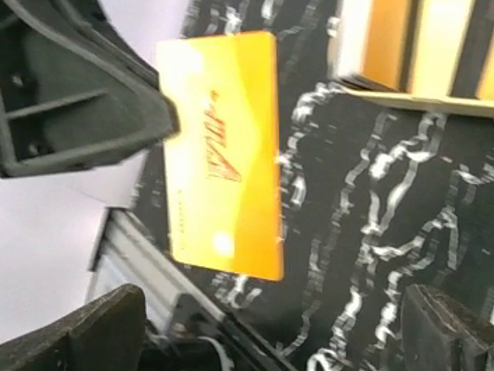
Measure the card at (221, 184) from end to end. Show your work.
Real size ~ 8.4 cm
Edge pixels: (216, 36), (224, 270)
Apparent size = sqrt((224 - 216)**2 + (270 - 36)**2) = 234 px
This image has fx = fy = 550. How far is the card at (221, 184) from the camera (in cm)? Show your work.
Distance from the camera = focal length * real size / apparent size = 550 * 8.4 / 234 = 19.7 cm
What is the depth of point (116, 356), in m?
0.123
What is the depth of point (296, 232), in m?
0.479
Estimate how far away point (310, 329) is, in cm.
45.7
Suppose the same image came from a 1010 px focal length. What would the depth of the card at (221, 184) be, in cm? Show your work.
Distance from the camera = focal length * real size / apparent size = 1010 * 8.4 / 234 = 36.3 cm
